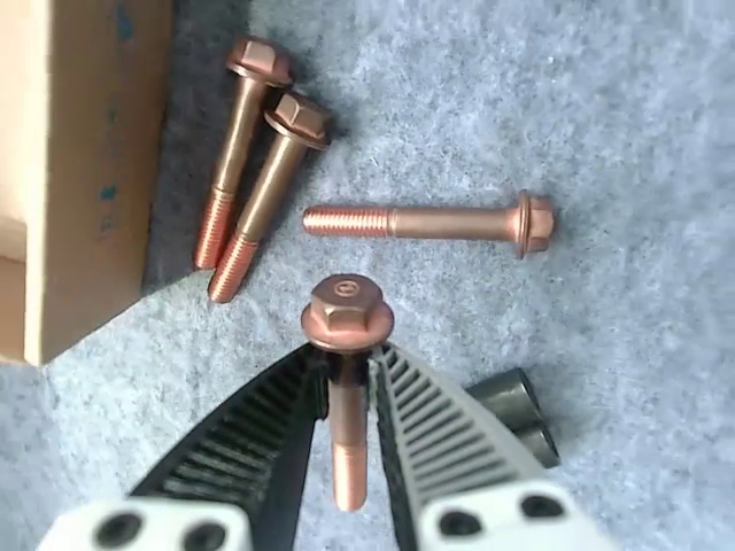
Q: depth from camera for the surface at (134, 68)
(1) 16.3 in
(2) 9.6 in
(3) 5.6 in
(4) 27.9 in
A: 3
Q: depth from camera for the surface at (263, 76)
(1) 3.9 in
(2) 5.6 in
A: 2
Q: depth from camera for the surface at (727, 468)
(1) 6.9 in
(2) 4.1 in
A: 1
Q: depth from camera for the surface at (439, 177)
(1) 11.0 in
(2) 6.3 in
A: 2
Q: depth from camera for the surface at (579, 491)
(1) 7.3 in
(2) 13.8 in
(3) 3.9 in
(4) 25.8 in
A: 1
